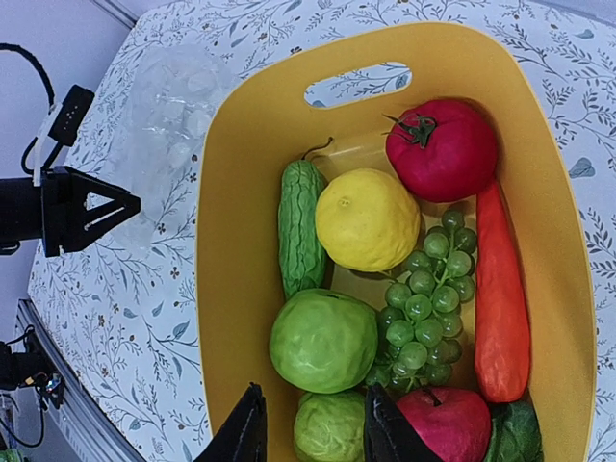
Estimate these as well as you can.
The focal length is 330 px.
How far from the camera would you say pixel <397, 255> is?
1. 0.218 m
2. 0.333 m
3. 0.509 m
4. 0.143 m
1.
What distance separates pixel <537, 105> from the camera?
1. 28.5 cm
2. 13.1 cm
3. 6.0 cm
2.
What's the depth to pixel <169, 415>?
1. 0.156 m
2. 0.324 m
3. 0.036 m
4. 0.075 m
2.
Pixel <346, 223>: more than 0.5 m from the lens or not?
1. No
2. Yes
1.
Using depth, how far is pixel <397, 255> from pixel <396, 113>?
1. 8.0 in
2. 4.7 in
2.
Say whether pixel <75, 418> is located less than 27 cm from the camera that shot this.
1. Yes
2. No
2.
